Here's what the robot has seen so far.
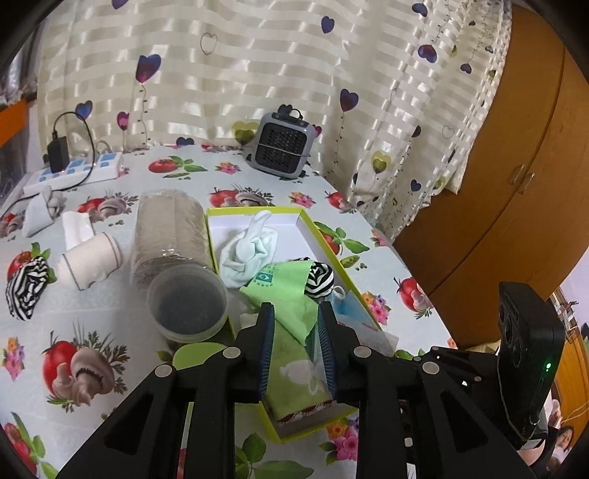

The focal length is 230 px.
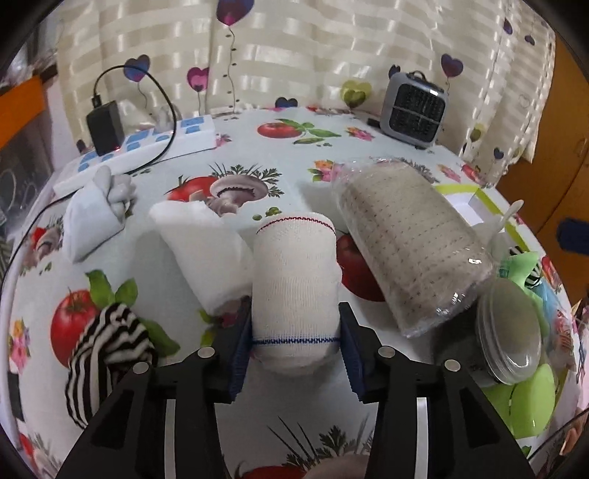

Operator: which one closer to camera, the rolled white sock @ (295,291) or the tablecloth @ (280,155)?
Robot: the rolled white sock
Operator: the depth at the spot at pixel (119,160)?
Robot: roughly 8.0 inches
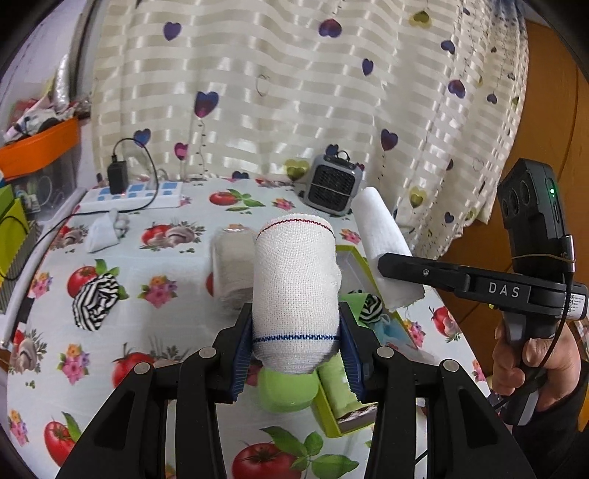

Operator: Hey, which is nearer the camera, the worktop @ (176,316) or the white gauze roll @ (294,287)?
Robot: the white gauze roll
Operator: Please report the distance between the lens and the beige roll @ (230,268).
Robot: roughly 10.2 inches
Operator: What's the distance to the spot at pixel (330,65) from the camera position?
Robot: roughly 16.5 inches
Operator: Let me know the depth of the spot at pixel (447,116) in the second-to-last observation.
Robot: roughly 16.4 inches
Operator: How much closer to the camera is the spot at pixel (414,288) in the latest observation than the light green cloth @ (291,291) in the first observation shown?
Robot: 3.6 inches
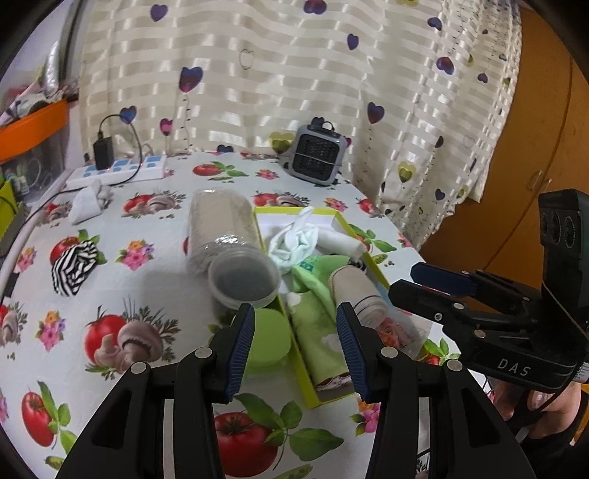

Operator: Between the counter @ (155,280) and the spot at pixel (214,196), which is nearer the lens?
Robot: the counter @ (155,280)
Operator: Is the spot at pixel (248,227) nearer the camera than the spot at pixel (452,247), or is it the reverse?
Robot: the spot at pixel (248,227)
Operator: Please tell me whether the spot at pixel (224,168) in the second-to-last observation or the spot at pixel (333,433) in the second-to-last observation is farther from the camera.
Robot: the spot at pixel (224,168) in the second-to-last observation
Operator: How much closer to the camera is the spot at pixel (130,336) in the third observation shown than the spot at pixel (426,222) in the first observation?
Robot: 27.1 inches
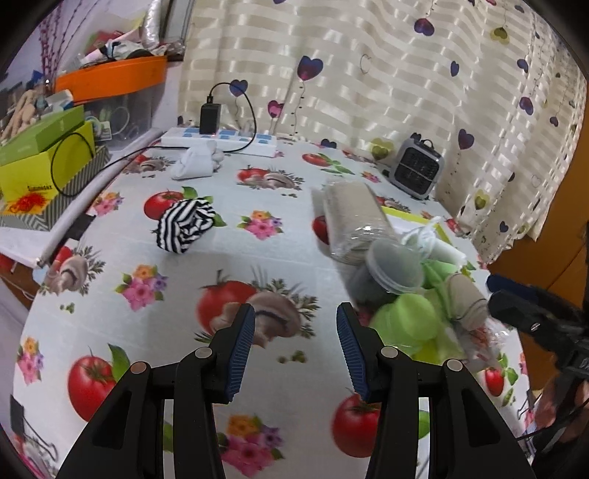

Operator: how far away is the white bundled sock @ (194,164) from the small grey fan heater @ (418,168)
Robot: roughly 18.9 inches
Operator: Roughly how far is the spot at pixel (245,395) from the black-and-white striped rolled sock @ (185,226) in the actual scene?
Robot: roughly 7.0 inches
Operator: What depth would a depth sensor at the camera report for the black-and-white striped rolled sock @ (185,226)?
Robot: roughly 8.9 inches
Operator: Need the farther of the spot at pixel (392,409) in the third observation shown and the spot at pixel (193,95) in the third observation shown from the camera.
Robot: the spot at pixel (193,95) in the third observation shown
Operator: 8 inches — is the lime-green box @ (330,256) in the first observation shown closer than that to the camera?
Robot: no
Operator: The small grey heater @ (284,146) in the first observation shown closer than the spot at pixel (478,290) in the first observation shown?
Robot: yes
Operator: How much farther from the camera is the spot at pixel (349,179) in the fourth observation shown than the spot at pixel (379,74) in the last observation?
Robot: 12.3 inches
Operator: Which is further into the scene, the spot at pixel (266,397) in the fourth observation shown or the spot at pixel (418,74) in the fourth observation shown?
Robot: the spot at pixel (418,74) in the fourth observation shown
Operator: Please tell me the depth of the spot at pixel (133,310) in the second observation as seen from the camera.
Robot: roughly 4.9 inches
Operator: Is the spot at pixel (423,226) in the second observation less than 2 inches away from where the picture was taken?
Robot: no
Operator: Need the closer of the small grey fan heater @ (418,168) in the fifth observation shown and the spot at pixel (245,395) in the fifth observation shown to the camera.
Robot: the spot at pixel (245,395) in the fifth observation shown
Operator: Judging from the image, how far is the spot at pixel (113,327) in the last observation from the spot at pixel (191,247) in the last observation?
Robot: roughly 5.0 inches
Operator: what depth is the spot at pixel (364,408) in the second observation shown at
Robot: roughly 4.1 inches
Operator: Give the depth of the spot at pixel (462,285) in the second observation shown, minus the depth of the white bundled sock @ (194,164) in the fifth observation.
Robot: -8.4 inches
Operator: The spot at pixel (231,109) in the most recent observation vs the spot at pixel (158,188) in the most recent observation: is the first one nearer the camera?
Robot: no
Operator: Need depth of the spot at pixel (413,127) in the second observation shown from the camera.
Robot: roughly 12.7 inches
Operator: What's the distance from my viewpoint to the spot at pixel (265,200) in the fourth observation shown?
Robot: roughly 16.6 inches
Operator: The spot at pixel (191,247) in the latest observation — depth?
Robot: roughly 9.5 inches
